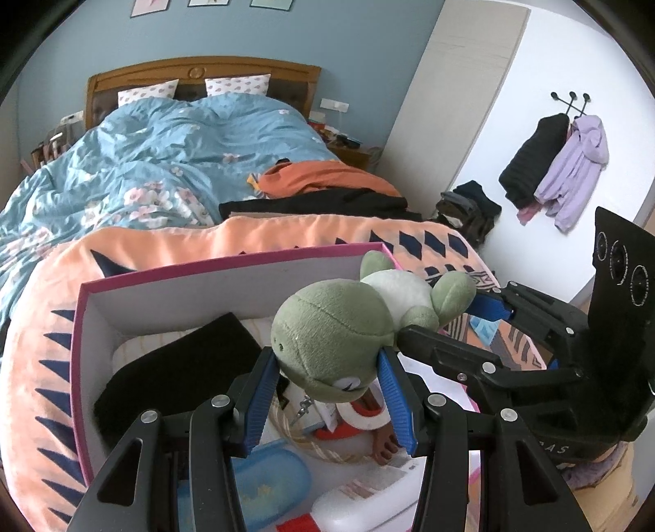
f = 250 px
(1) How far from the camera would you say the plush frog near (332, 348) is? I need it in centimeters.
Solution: 10.3 cm.
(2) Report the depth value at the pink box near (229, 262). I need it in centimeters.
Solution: 19.8 cm.
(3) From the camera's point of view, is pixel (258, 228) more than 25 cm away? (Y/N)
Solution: Y.
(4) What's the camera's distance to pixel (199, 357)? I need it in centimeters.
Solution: 20.9 cm.
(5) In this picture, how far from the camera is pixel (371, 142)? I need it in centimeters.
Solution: 209.9 cm.
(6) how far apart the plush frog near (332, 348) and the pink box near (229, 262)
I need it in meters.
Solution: 0.135 m.
